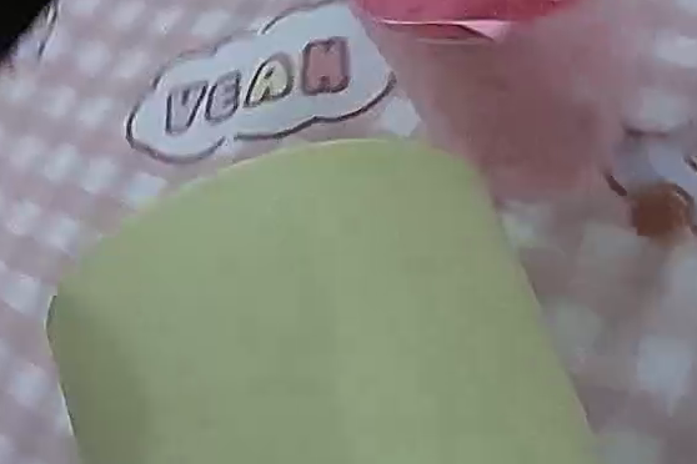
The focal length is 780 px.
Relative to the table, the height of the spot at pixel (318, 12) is zero millimetres.
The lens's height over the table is one hundred sixty-eight millimetres.
